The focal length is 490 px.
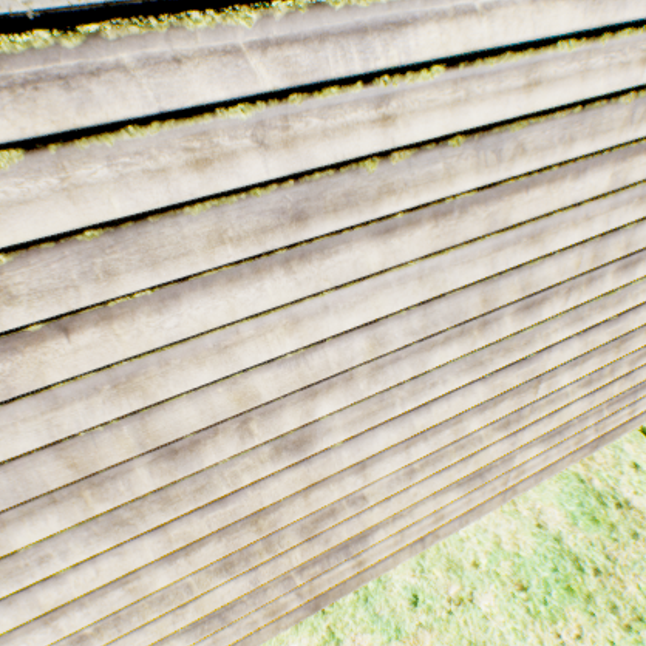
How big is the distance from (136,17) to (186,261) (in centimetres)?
67

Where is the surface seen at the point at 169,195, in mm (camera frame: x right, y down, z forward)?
(-479, -384, 1517)

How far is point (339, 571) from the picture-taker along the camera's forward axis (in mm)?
3242

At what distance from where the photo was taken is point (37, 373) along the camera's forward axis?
1504mm

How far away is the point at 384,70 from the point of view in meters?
1.76

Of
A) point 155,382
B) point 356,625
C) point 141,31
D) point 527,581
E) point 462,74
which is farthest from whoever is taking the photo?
point 527,581

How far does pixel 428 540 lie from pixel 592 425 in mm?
1711

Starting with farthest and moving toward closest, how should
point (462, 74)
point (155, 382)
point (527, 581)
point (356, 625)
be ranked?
1. point (527, 581)
2. point (356, 625)
3. point (462, 74)
4. point (155, 382)

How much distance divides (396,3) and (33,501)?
6.91 feet

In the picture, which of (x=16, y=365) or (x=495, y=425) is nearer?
(x=16, y=365)

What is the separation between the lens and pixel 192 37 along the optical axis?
1380 millimetres

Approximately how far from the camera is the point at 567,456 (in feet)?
14.5

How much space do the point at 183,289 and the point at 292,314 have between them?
491mm

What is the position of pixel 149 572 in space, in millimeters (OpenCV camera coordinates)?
(-853, 1227, 2219)

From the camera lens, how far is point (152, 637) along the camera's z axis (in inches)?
97.2

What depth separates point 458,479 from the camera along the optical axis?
3.52 metres

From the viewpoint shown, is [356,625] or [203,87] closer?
[203,87]

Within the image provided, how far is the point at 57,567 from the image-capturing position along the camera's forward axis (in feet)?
6.22

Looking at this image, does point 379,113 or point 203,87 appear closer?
point 203,87

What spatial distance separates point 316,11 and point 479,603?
12.0 ft

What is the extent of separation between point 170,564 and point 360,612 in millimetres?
1726

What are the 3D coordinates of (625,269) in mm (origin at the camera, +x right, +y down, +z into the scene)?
(1798, -293, 3321)

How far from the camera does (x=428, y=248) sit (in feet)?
7.44
